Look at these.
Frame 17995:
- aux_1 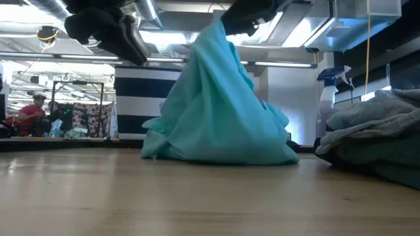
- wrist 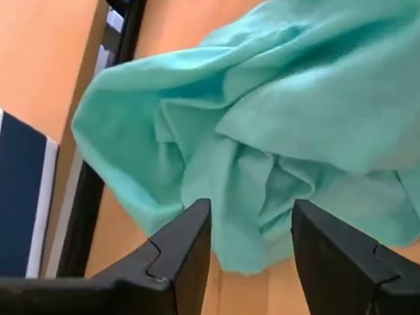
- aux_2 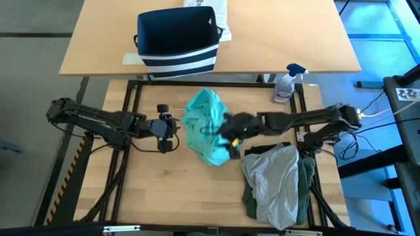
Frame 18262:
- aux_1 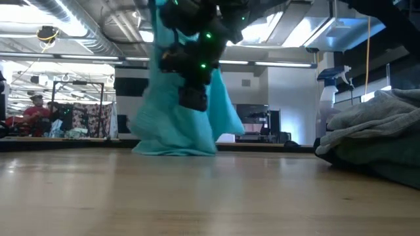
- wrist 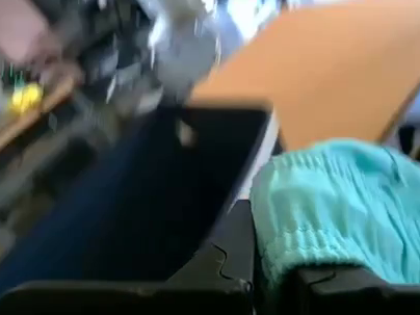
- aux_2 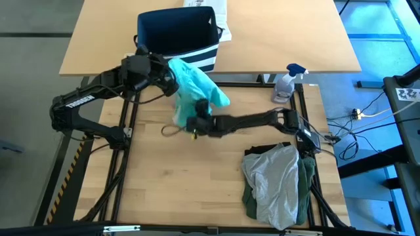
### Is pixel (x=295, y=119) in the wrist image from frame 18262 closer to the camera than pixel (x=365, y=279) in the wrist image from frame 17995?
No

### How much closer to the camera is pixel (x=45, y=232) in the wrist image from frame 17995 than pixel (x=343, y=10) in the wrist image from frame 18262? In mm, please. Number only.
733

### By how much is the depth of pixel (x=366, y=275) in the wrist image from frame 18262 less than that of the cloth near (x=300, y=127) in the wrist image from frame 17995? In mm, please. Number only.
158

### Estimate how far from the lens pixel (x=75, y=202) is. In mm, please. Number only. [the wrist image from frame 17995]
427

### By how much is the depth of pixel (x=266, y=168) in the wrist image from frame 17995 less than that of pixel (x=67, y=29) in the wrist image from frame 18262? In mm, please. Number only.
2731

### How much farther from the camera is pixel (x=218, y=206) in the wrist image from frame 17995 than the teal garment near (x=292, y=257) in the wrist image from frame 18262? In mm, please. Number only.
165

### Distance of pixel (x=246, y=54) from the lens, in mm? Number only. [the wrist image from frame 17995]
257

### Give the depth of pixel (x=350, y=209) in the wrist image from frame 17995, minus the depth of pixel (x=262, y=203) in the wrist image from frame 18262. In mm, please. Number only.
150

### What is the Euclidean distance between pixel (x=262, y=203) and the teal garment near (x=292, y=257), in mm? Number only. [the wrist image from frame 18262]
25

